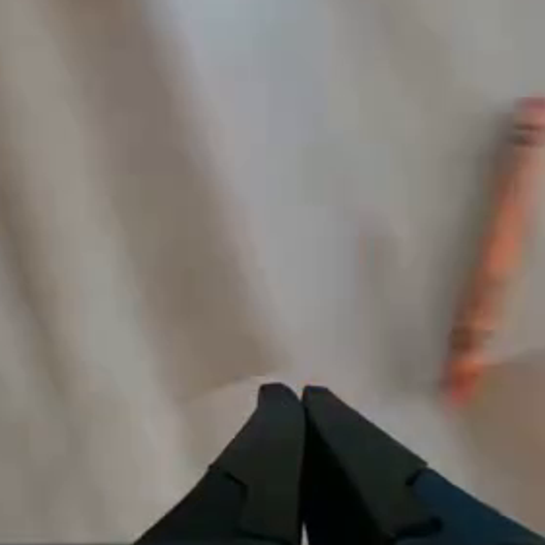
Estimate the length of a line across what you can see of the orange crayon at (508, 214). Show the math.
Physical size ≈ 9.3 cm
Opposite edges: (455, 399), (542, 97)
Apparent size = √((542 - 455)² + (399 - 97)²) = 314 px
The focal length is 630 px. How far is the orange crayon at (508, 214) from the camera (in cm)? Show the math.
Depth = focal length × physical size / apparent size = 630 × 9.3 / 314 = 18.7 cm
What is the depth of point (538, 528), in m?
0.19
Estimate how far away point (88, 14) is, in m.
0.22
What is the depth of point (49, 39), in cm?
22.2
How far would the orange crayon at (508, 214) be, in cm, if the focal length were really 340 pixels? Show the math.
Depth = focal length × physical size / apparent size = 340 × 9.3 / 314 = 10.1 cm
